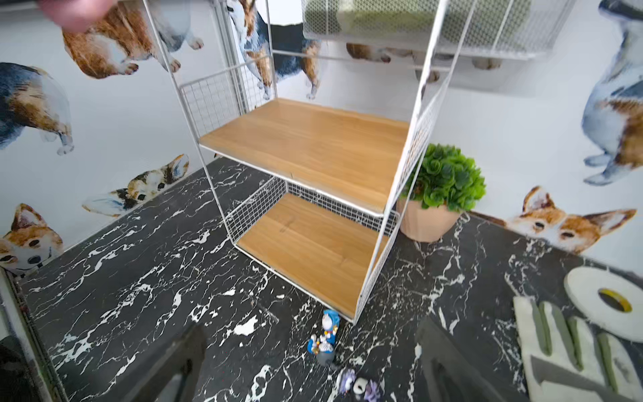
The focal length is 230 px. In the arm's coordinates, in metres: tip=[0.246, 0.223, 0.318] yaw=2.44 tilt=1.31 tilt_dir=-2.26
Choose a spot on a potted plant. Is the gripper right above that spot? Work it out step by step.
Potted plant: pixel (442, 188)
Where the gripper would land: below the image
Error right in the image ≈ 0.210 m
Error up in the image ≈ 0.265 m
Image right, in the arm's axes = (cos(yaw), sin(yaw)) = (cos(2.44), sin(2.44)) = (-0.764, 0.645)
Image up, in the arm's axes = (-sin(yaw), cos(yaw)) = (-0.645, -0.764)
Move = error right · image right + error up · image up = 0.210 · (-0.764, 0.645) + 0.265 · (-0.645, -0.764) = (-0.331, -0.067) m
Target = tip + move = (0.246, 0.223) + (-0.331, -0.067) = (-0.085, 0.156) m
Distance to move = √((-0.331)² + (-0.067)²) = 0.338 m
Lined up (within 0.02 m)? 0.338 ≥ 0.02, so no
